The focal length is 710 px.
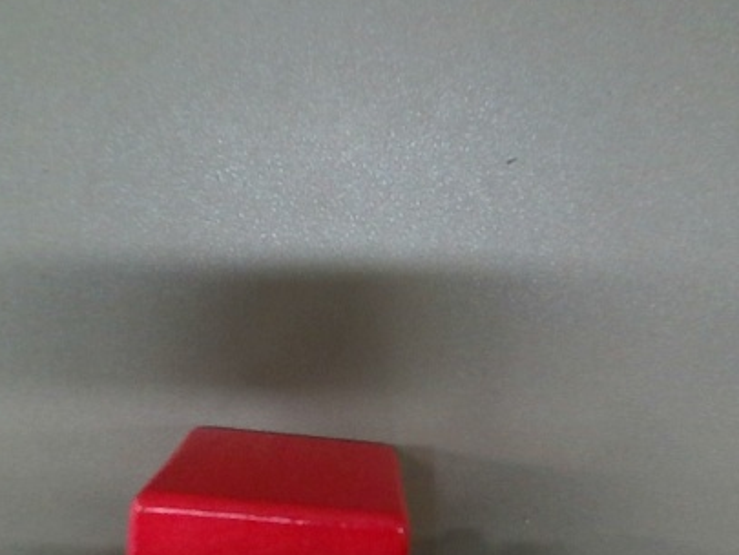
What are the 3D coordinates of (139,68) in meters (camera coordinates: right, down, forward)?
(-0.054, -0.048, 0.167)

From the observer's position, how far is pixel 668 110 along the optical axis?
172mm

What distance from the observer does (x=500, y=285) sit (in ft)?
0.565

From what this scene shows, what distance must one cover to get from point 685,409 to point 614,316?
1.19 inches

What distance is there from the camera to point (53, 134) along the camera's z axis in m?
0.167

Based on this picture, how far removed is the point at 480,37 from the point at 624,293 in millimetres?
70

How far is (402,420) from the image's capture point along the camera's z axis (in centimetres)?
17.3

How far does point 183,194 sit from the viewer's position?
0.553ft

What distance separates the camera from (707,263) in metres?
0.174

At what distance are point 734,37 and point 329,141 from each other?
10.0cm

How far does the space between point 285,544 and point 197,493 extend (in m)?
0.018

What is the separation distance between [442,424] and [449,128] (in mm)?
72

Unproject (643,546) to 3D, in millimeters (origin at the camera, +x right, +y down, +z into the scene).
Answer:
(70, 69, 176)

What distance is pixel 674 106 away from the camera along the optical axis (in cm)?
17.2

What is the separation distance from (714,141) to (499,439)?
3.52 inches

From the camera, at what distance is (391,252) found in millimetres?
171

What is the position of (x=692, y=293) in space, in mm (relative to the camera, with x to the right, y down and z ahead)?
(80, 4, 174)

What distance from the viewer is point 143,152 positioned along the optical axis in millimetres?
168
